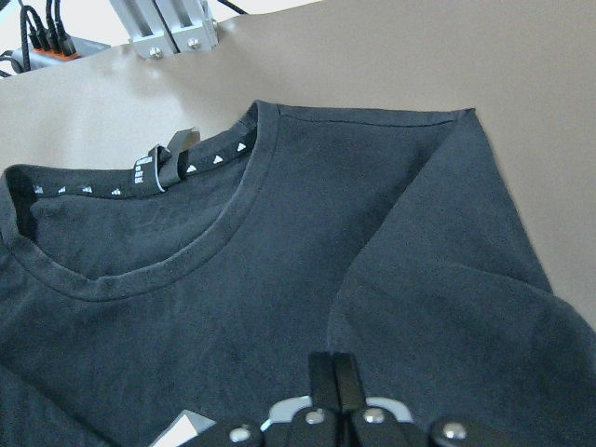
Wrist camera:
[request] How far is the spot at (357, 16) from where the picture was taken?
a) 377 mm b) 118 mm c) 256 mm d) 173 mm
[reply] a
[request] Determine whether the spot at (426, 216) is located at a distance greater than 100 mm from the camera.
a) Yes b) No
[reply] a
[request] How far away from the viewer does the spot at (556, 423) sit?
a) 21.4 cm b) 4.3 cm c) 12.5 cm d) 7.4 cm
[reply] a
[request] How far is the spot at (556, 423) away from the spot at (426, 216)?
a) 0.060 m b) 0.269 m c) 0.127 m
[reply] c
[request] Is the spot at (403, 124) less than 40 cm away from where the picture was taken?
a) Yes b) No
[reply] a
